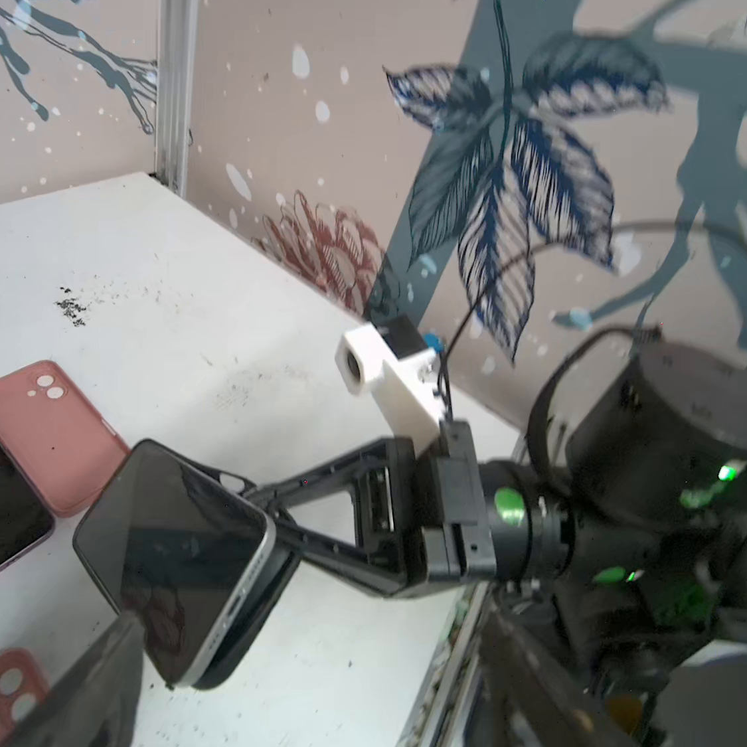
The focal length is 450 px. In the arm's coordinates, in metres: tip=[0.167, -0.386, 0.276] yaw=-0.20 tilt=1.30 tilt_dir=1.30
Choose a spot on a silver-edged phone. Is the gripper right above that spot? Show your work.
Silver-edged phone: at (172, 539)
Going straight down, the gripper lands: below the picture
Error right in the picture ≈ -0.036 m
Error up in the picture ≈ 0.069 m
Picture right, in the arm's axes = (cos(yaw), sin(yaw)) = (cos(-0.20), sin(-0.20)) = (0.980, -0.199)
Picture up, in the arm's axes = (-sin(yaw), cos(yaw)) = (0.199, 0.980)
Move = error right × picture right + error up × picture up = -0.036 × (0.980, -0.199) + 0.069 × (0.199, 0.980) = (-0.022, 0.075) m
New position = tip + move = (0.167, -0.386) + (-0.022, 0.075) = (0.145, -0.311) m
Length of the move = √((-0.022)² + 0.075²) = 0.078 m
Lined up (within 0.02 m)? 0.078 ≥ 0.02, so no
